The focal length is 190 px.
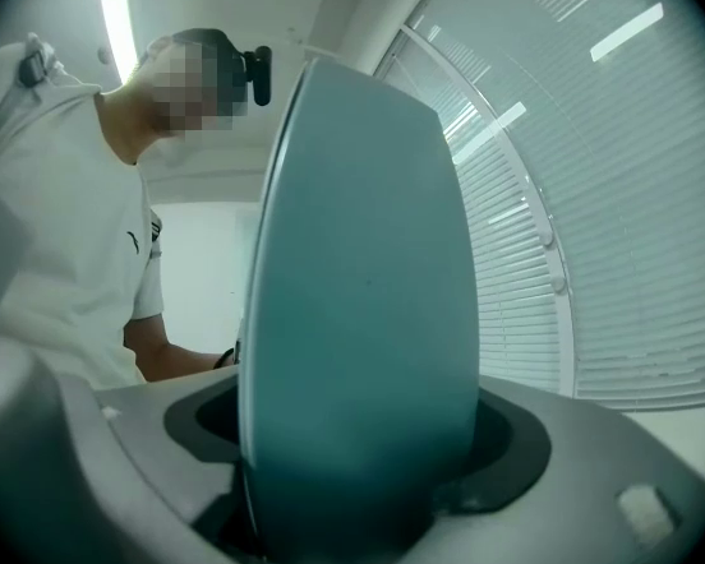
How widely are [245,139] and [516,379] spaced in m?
3.144

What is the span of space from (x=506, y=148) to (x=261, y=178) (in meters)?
2.524

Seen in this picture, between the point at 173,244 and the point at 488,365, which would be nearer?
the point at 488,365

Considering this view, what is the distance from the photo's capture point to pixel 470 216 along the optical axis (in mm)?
485

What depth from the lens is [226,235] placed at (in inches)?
72.26

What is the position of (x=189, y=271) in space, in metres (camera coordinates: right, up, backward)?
(-1.690, 0.097, -1.641)

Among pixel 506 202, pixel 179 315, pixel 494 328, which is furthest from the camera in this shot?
pixel 179 315

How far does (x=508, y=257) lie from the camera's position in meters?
0.400

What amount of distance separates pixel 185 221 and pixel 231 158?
101.6cm

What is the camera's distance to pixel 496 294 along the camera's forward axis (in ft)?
1.440

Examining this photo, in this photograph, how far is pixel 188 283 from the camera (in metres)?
1.622

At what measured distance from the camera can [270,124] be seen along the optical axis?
5.810 feet

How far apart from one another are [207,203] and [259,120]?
1.151m

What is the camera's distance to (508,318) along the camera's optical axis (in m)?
0.407

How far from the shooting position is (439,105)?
486 mm

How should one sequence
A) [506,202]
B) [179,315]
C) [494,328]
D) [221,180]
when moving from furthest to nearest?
[221,180] > [179,315] > [494,328] > [506,202]

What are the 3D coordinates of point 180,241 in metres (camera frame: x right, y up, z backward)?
(-1.849, 0.416, -1.630)

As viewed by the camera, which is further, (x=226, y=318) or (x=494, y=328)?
(x=226, y=318)

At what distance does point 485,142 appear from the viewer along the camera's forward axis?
15.37 inches

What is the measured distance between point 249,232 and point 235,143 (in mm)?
1332

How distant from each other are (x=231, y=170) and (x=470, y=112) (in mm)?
2593

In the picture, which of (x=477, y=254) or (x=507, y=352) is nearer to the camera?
(x=507, y=352)

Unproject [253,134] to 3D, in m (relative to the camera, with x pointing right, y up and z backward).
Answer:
(-1.235, 1.836, -1.868)
